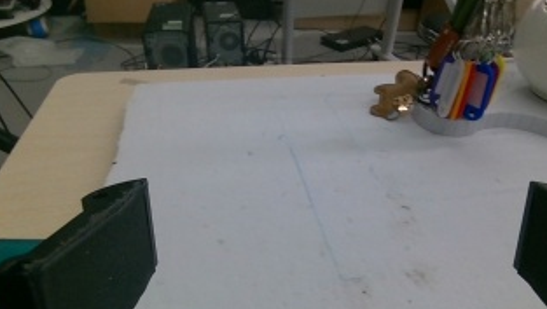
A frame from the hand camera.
### Estimate the true distance between the spot at pixel (423, 173) and the spot at pixel (69, 70). Use m. Return JSON.
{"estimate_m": 2.142}

### Length of the straight line joining the spot at pixel (283, 299) and the spot at pixel (18, 203), in m? Return JSON.
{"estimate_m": 0.200}

### Report the depth value at the spot at pixel (18, 203). Use m. Return JSON.
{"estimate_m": 0.268}

### Camera distance of the spot at pixel (283, 299), in m? Return JSON.
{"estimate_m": 0.188}

### Check which of the spot at pixel (423, 173) and the spot at pixel (69, 70) is farther from the camera. Return JSON.
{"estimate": "spot at pixel (69, 70)"}

### Can you measure the spot at pixel (114, 175) to the spot at pixel (138, 163), in m? Return JSON.
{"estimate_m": 0.019}

### Say how much deeper the spot at pixel (469, 119) sits than the spot at pixel (114, 175). Use m. Return JSON.
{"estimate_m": 0.042}

### camera to the spot at pixel (138, 163) distance pls
Use m. Return JSON.
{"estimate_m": 0.277}

